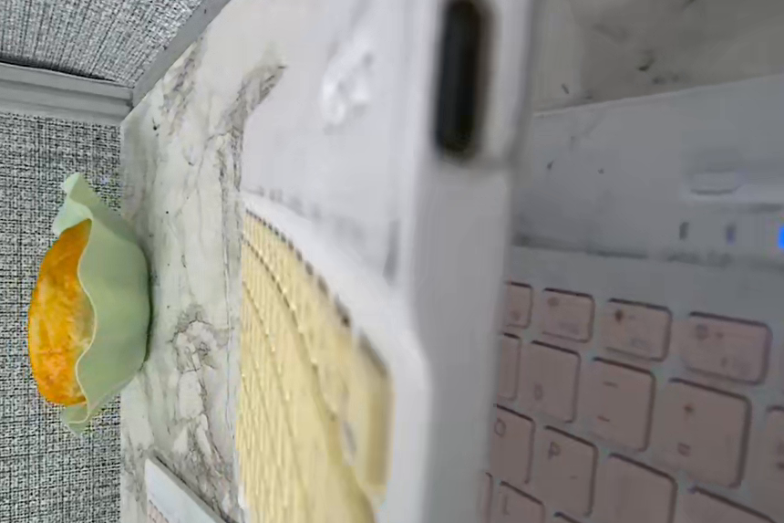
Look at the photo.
| required jaw opening for the pink keypad seen at (616, 389) | 1.3 cm. |
| direct distance the orange-gold pastry seen at (63, 320)–the pink keypad seen at (616, 389) | 48.2 cm. |
| the orange-gold pastry range from camera | 51.0 cm. |
| the pink keypad seen at (616, 389) range from camera | 12.0 cm. |
